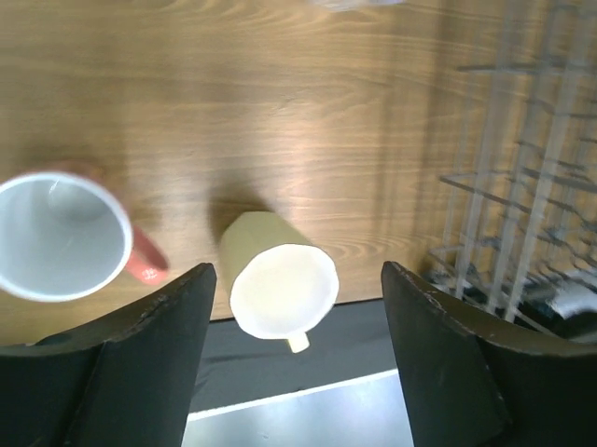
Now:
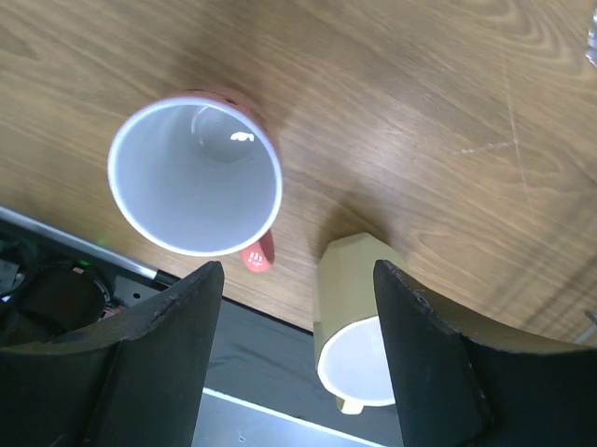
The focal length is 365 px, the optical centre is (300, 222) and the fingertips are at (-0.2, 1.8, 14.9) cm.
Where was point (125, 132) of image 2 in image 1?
out of view
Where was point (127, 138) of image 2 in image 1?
out of view
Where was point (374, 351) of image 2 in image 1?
[287, 281]
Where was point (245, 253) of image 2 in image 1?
[137, 273]
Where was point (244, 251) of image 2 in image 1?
[134, 273]
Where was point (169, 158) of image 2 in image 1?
[38, 233]
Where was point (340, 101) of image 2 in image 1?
[157, 127]
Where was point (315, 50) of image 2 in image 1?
[114, 101]
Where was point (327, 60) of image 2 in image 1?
[128, 102]
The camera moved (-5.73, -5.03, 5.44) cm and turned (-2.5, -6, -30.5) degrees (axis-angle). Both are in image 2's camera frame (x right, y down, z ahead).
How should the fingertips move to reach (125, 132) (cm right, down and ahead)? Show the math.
Same point in image 1: out of view, so can't triangulate
Estimated depth ≈ 15.8 cm
Right of the camera = (x − centre x) × depth ÷ focal length = (125 − 300) × 15.8 ÷ 365 = -7.6 cm
Down from the camera = (y − centre y) × depth ÷ focal length = (132 − 222) × 15.8 ÷ 365 = -3.9 cm
Offset = (right, down, depth) − fingertips = (-7.6, -3.9, 15.8) − (-0.2, 1.8, 14.9) = (-7.4, -5.7, 0.9) cm
Between the fingers? no
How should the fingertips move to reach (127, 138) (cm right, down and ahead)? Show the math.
Same point in image 1: out of view, so can't triangulate
Estimated depth ≈ 16.3 cm
Right of the camera = (x − centre x) × depth ÷ focal length = (127 − 300) × 16.3 ÷ 365 = -7.7 cm
Down from the camera = (y − centre y) × depth ÷ focal length = (138 − 222) × 16.3 ÷ 365 = -3.8 cm
Offset = (right, down, depth) − fingertips = (-7.7, -3.8, 16.3) − (-0.2, 1.8, 14.9) = (-7.5, -5.6, 1.4) cm
Between the fingers? no
